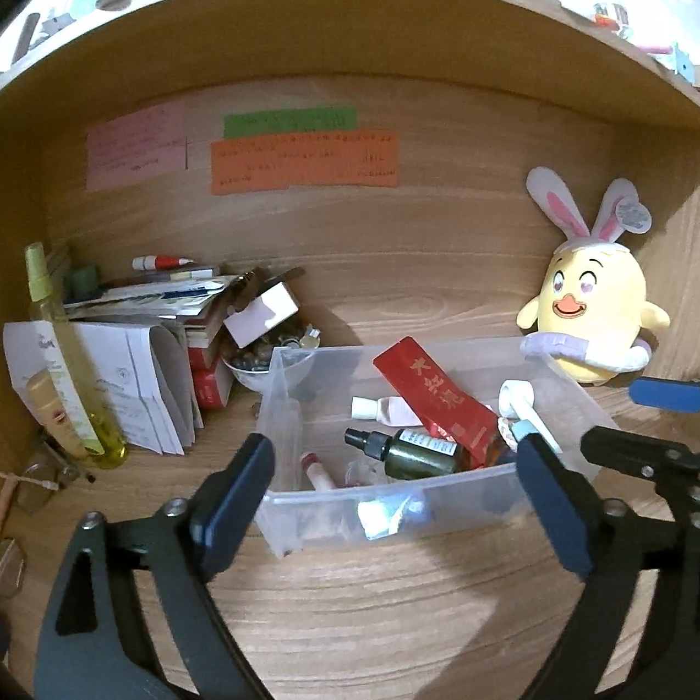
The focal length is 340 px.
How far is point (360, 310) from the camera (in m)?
0.42
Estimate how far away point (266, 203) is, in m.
0.33
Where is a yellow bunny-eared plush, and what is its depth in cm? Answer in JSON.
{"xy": [594, 321], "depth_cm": 33.0}
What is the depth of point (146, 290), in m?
0.25
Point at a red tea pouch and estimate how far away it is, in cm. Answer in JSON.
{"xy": [435, 400], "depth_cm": 28.4}
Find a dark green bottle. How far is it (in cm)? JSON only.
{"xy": [418, 455], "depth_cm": 23.9}
